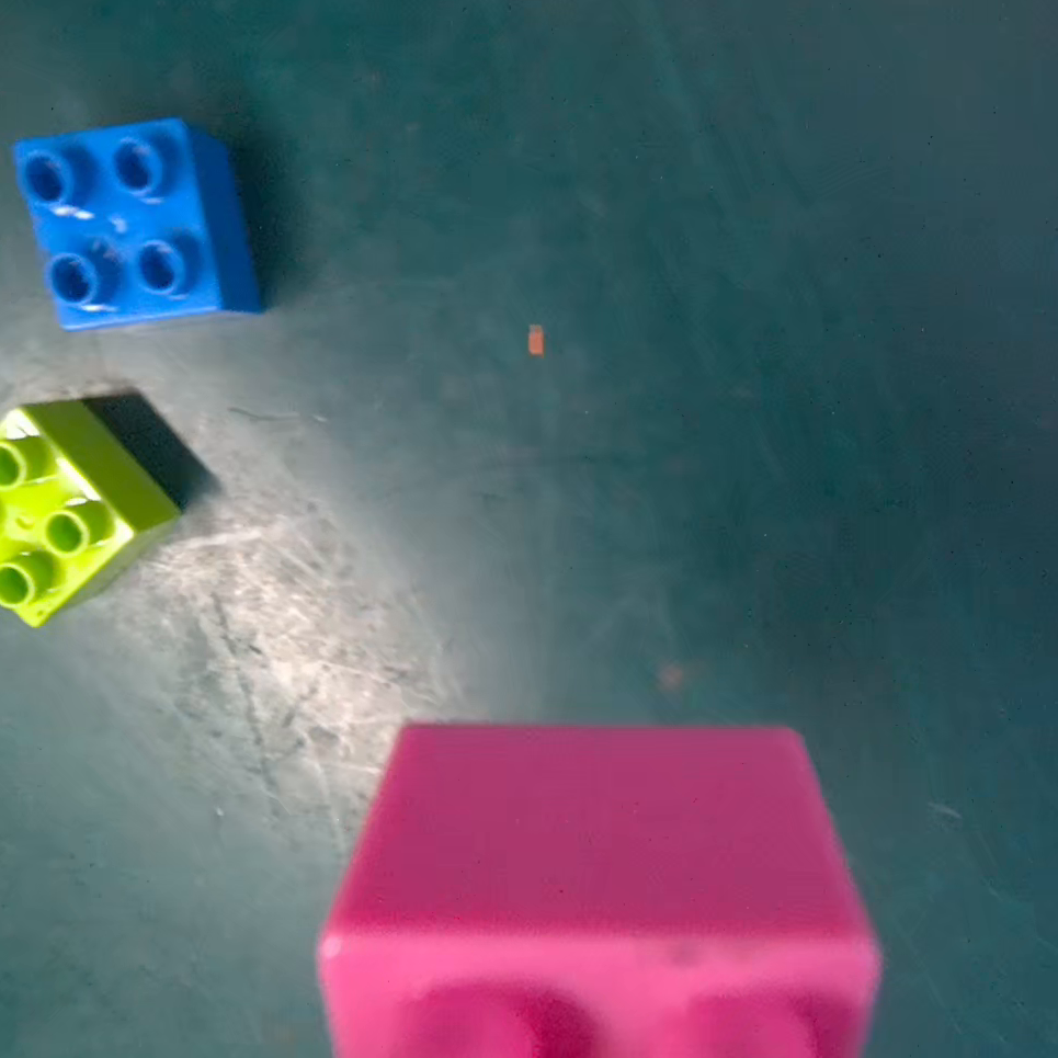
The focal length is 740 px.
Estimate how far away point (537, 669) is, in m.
0.178
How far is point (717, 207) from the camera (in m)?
0.153
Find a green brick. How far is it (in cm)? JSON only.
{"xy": [46, 510], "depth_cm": 14.7}
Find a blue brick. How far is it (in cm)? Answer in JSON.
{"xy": [134, 204], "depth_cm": 13.4}
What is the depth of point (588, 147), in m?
0.150
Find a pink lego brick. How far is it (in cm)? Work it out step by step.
Pixel: (610, 957)
Edge pixels: (325, 998), (873, 998)
Apparent span = 873 - 325 = 548 px
Actual span ≈ 4.3 cm
Depth = focal length × actual span / apparent span = 740 × 4.3 / 548 = 5.8 cm
